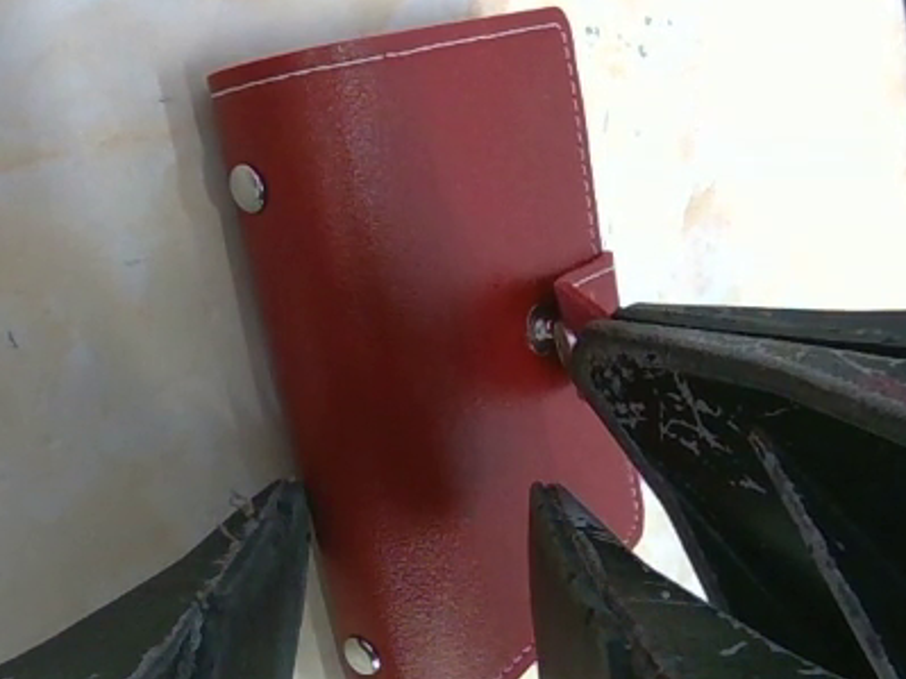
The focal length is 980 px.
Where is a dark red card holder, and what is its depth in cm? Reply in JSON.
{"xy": [407, 157], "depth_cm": 14.3}
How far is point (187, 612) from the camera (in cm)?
9.2
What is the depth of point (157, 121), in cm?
13.3
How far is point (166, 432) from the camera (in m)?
0.137
